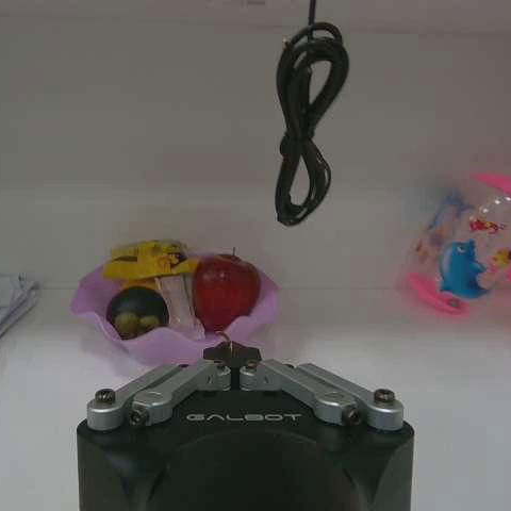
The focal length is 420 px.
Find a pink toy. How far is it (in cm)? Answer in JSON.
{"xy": [471, 247], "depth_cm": 47.4}
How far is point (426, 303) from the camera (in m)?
0.542
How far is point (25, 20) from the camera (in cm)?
44.4
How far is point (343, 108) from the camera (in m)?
0.497
